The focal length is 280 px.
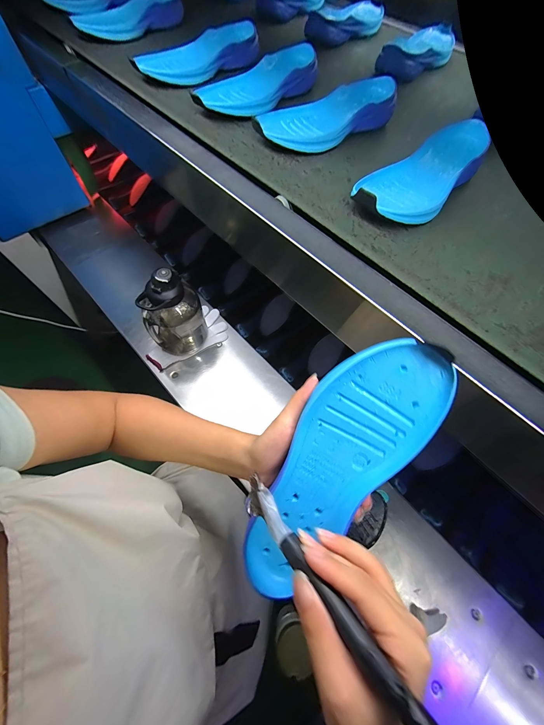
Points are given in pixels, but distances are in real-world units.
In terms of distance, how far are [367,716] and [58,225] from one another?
3.825 ft

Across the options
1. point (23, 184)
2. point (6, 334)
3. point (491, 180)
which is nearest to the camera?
point (491, 180)

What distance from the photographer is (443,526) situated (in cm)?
63.1

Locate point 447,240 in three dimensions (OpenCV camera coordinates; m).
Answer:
(0.230, -0.160, 0.366)

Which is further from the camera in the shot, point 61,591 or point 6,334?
point 6,334

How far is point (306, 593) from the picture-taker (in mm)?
177

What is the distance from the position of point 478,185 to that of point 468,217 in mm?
85

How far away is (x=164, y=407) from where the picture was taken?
0.332m

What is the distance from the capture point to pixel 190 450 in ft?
0.973

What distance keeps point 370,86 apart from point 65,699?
0.764 meters

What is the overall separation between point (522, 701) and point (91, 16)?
5.141 ft

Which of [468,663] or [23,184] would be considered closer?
[468,663]

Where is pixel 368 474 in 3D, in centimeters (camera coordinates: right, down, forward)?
(8.6, 10.0, 24.9)

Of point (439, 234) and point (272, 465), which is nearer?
point (272, 465)

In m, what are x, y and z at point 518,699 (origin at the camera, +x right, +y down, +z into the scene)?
(0.438, 0.600, 0.495)

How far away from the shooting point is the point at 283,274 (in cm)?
79.1

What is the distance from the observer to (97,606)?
0.165 m

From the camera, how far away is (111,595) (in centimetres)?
18.0

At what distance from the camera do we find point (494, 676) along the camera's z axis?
50.6 cm

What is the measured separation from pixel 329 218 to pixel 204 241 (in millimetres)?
640

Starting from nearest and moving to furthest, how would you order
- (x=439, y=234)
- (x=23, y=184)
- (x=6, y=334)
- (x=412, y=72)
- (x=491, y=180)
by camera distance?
(x=439, y=234)
(x=491, y=180)
(x=412, y=72)
(x=6, y=334)
(x=23, y=184)

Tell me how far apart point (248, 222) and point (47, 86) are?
21.85 inches

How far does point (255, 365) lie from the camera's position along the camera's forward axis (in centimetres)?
73.7
